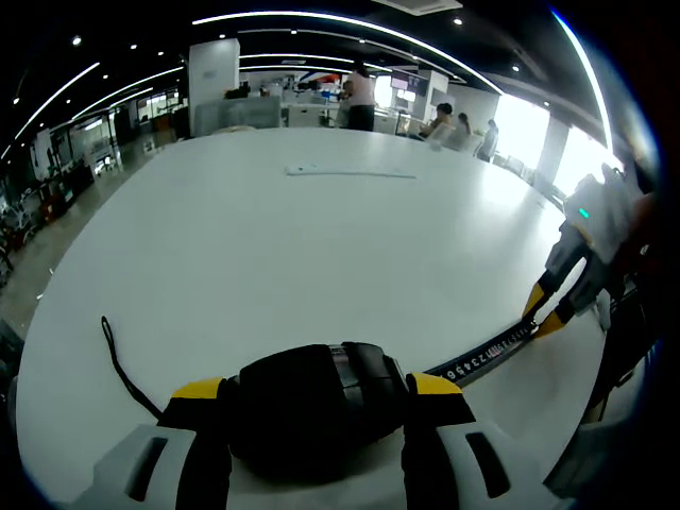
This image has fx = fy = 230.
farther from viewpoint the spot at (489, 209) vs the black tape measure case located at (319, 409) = The spot at (489, 209)
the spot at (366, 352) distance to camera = 3 inches
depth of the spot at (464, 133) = 97 inches
